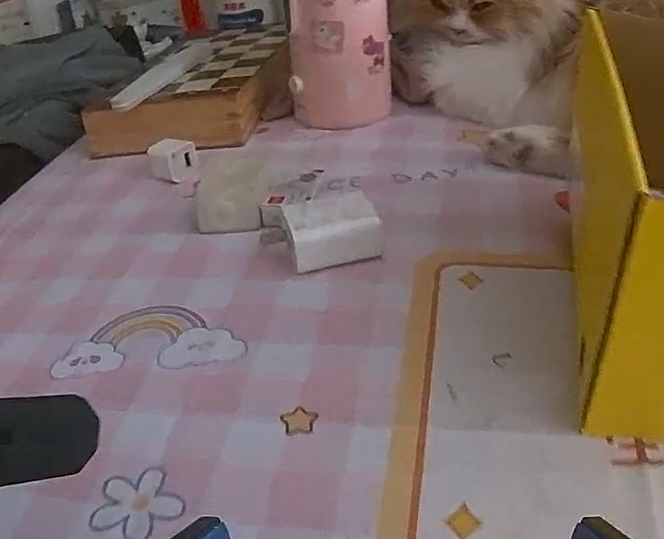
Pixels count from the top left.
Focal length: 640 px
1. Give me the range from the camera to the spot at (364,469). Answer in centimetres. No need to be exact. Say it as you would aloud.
twenty-four centimetres
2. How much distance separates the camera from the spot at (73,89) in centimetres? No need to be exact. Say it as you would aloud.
fifty-nine centimetres
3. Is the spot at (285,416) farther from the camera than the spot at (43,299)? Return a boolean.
false
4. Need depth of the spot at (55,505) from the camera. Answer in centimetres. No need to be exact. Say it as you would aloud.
twenty-four centimetres
